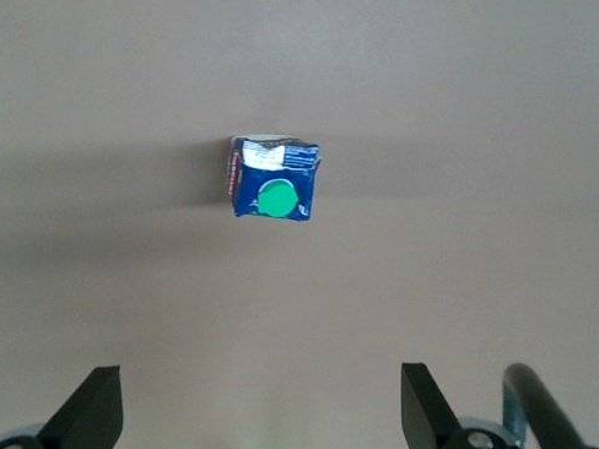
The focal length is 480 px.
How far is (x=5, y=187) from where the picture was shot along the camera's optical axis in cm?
55.8

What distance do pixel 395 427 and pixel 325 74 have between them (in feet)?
1.73

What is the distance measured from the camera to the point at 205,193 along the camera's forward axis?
1.942 ft

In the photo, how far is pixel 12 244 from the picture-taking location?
578 millimetres

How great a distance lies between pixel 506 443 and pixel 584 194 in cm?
65.8

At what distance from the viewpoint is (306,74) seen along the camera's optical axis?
56.7 cm

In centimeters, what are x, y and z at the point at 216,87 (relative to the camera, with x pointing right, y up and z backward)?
(-9.9, 16.4, -55.8)

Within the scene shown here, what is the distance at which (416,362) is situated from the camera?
2.309ft

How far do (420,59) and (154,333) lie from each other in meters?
0.49

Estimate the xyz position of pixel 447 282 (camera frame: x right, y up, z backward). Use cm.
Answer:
(20.7, -8.1, -67.3)

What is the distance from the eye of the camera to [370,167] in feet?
2.00

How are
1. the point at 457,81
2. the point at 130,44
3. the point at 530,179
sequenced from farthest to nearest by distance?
the point at 530,179 > the point at 457,81 > the point at 130,44

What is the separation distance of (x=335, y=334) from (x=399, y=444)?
0.727 feet

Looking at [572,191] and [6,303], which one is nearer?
[6,303]

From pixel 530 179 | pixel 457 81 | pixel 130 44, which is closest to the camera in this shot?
pixel 130 44

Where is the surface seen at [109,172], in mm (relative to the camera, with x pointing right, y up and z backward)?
(-230, 63, -569)

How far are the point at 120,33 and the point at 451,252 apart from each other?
1.654 feet

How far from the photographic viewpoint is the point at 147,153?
0.57 metres

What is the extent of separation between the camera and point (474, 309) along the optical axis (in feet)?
2.27

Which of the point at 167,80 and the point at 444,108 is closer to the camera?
the point at 167,80

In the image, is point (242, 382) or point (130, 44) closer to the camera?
point (130, 44)

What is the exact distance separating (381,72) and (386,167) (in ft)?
0.39

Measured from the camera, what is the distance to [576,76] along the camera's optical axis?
2.011 feet
